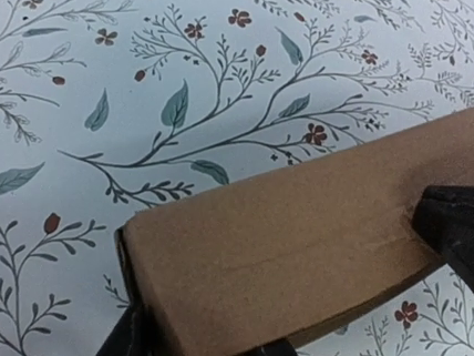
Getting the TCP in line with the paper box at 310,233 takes 3.3 cm to the right and 1.5 cm up.
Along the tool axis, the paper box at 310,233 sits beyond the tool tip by 1.9 cm.
